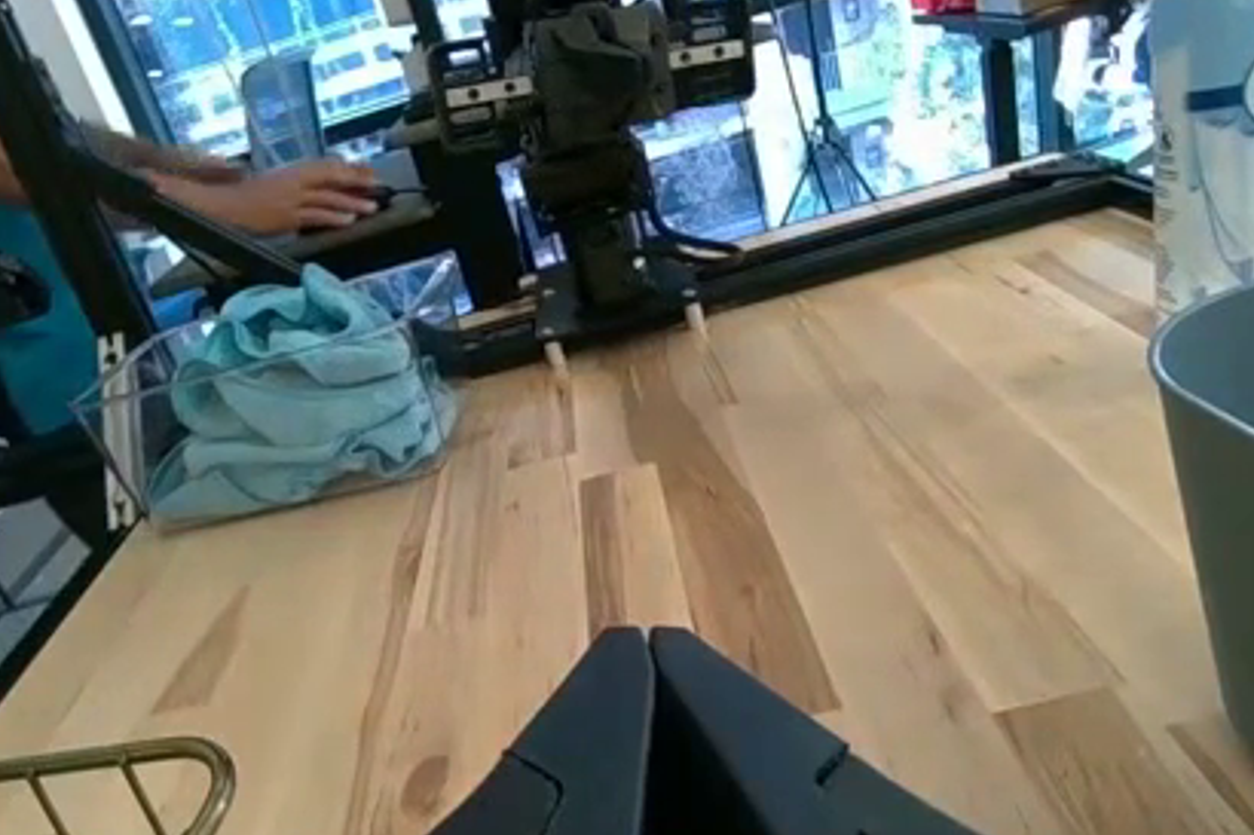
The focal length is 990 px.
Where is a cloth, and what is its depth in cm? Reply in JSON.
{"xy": [310, 402], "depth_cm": 59.9}
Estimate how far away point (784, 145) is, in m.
3.527
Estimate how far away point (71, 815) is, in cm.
41.2
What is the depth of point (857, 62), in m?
3.486
